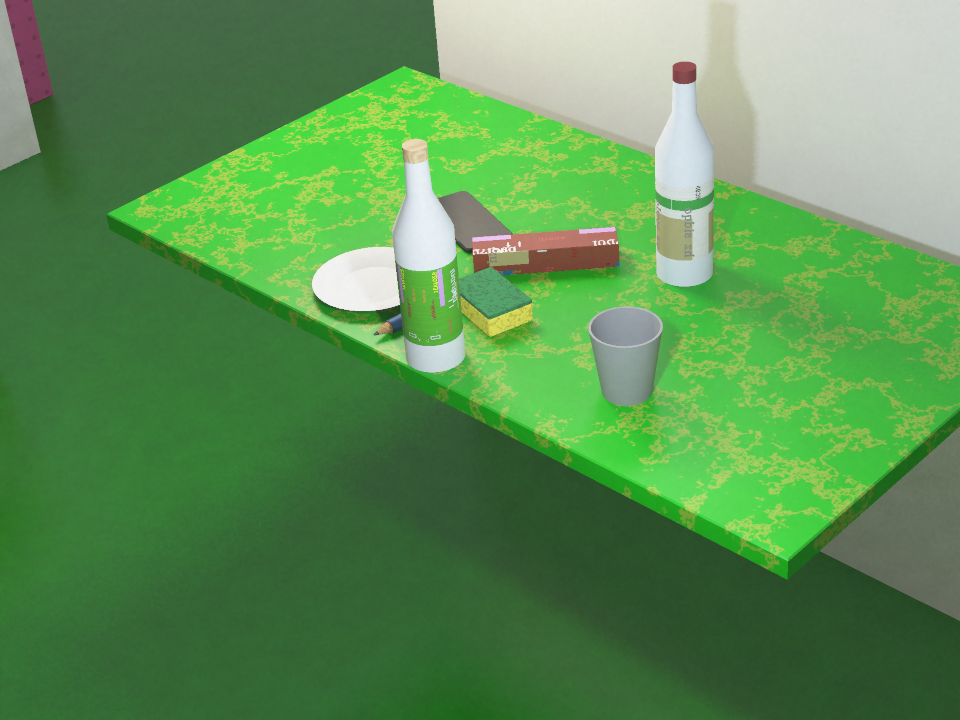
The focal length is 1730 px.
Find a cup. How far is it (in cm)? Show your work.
Location: (626, 353)
Edge pixels: (613, 403), (628, 307)
Size in the image = sqrt((628 - 613)^2 + (403 - 307)^2) = 97 px
Physical size: about 11.8 cm
Depth = focal length * physical size / size in the image = 1730 * 11.8 / 97 = 210.5 cm
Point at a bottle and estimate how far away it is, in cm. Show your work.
Location: (427, 270)
Edge pixels: (395, 258), (455, 252)
Size in the image = sqrt((455 - 395)^2 + (258 - 252)^2) = 60 px
Physical size: about 7.3 cm
Depth = focal length * physical size / size in the image = 1730 * 7.3 / 60 = 210.5 cm
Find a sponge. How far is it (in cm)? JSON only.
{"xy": [494, 302], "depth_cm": 224.0}
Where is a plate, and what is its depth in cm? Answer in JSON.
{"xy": [359, 280], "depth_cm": 236.3}
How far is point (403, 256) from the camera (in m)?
2.092
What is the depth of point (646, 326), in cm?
209.7
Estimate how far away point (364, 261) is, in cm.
239.4
